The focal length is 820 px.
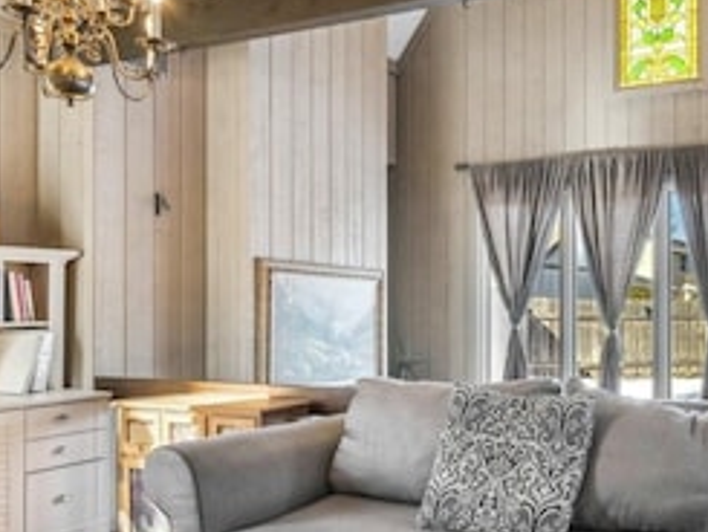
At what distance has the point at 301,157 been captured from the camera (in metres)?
5.46

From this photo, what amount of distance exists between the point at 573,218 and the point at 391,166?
1.63 metres

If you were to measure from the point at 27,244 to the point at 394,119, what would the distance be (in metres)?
2.81

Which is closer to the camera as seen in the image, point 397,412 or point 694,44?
point 397,412

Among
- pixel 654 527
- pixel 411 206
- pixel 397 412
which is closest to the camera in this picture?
pixel 654 527

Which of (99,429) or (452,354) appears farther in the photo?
(452,354)

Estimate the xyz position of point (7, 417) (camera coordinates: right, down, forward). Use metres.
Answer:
(-1.46, 0.68, 4.05)

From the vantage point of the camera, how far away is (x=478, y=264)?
20.0 ft

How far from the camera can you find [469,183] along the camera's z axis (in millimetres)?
6150

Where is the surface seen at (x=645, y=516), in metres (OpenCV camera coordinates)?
(0.90, 0.77, 2.37)

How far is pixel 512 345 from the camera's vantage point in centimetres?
579

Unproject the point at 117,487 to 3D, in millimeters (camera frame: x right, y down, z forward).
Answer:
(-1112, 1108, 4424)

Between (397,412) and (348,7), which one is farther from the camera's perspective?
(348,7)

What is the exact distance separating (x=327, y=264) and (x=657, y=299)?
7.22 feet

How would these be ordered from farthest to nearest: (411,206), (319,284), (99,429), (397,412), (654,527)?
(411,206) → (319,284) → (99,429) → (397,412) → (654,527)

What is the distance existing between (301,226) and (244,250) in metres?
0.47

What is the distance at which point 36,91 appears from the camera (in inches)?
198

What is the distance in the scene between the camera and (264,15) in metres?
4.03

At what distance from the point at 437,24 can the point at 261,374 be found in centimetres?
308

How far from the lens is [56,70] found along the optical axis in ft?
8.43

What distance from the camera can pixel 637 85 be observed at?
5328mm

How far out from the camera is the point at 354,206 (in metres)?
5.77

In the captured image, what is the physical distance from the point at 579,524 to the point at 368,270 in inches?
136
